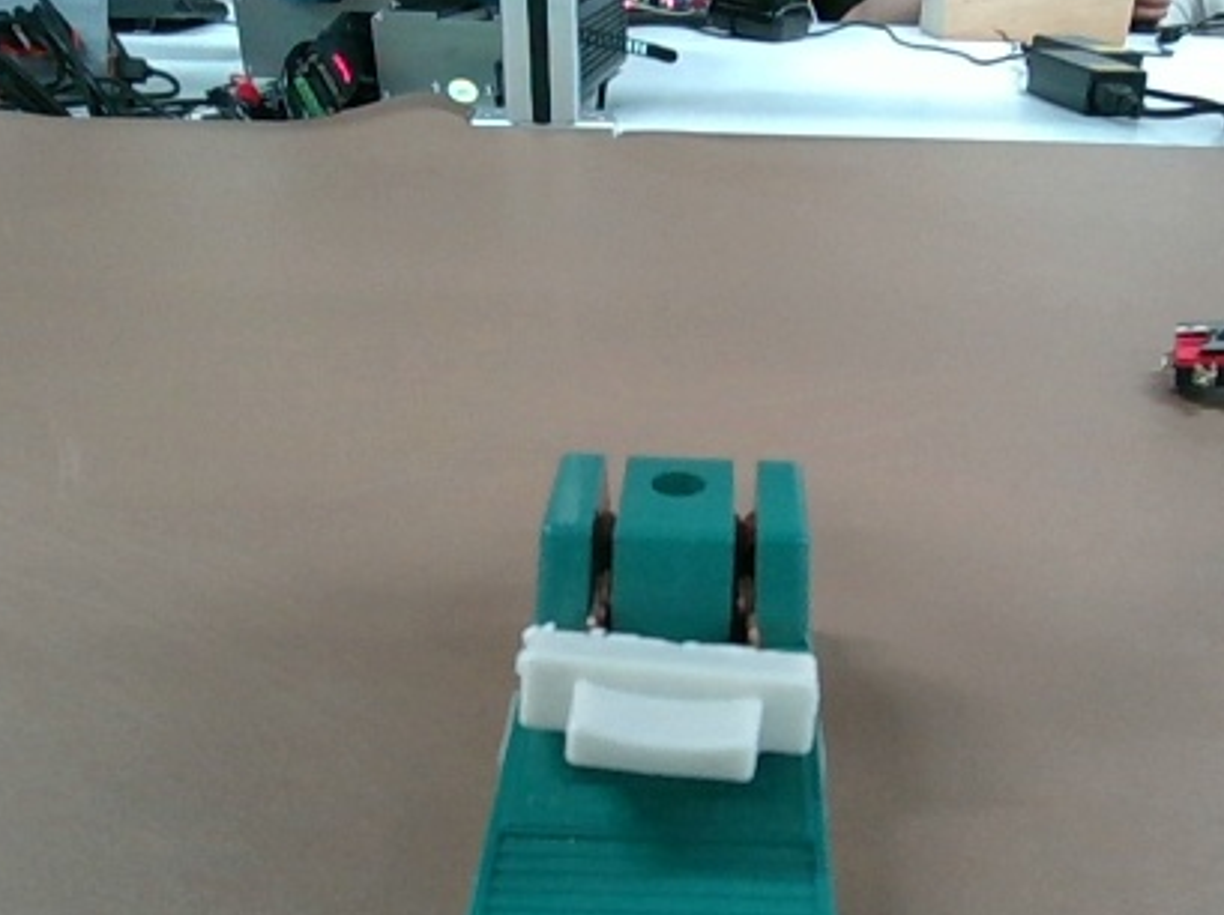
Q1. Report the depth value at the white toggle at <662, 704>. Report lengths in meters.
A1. It's about 0.144 meters away.

